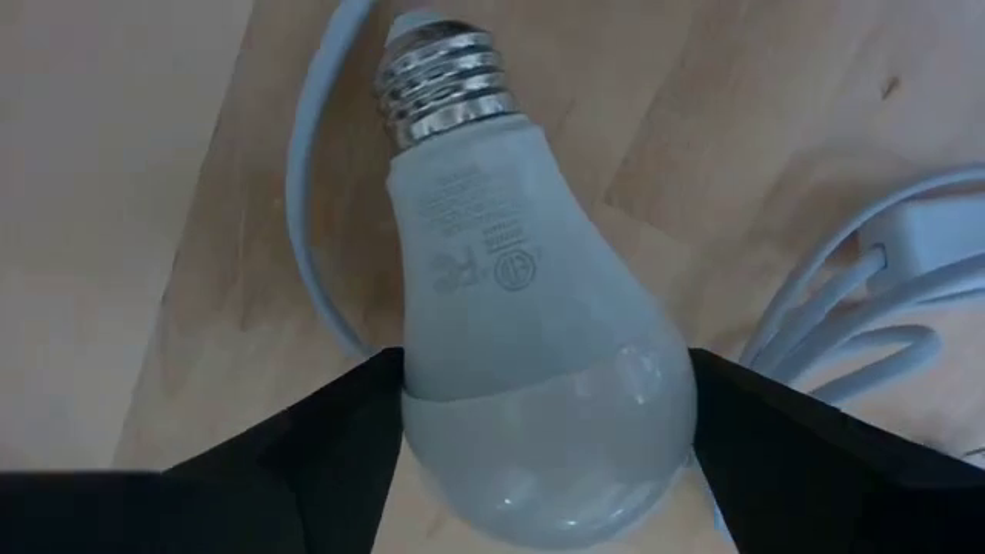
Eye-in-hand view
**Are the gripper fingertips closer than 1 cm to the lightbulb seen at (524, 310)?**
No

